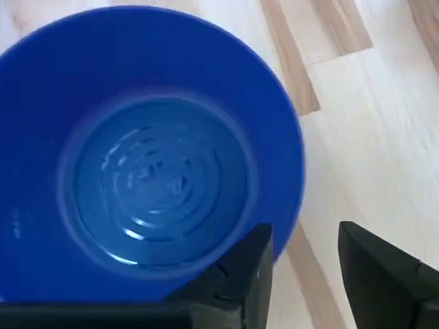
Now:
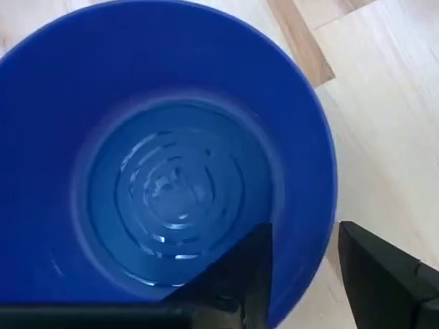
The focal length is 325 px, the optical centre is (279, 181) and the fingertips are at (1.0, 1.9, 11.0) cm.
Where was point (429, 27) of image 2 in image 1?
[404, 81]
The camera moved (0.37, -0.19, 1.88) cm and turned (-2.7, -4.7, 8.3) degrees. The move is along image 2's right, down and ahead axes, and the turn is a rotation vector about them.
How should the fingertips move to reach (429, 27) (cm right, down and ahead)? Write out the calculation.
In image 1: (404, 81)
Lens distortion: small
With the camera's turn undone = (404, 81) rotated by (2.7, 4.7, -8.3) degrees = (420, 40)
Disparity in y = 40 - 27 = 13 px
Pixels from centre = 40 - 181 = -141 px
Depth = (focal length × move down - pixels from centre × move ahead) / disparity = (325 × (-0.19) - (-141) × 1.88) / 13 = (-61.75 - (-265.08)) / 13 = 203.33 / 13 = 15.6 cm
Right of the camera = (x - centre x) × depth / focal length = (429 - 279) × 15.6 / 325 = 7.2 cm
Down from the camera = (y - centre y) × depth / focal length = (27 - 181) × 15.6 / 325 = -7.4 cm
Offset = (right, down, depth) - fingertips = (7.2, -7.4, 15.6) - (1.0, 1.9, 11.0) = (6.2, -9.3, 4.6) cm
Between the fingers? no
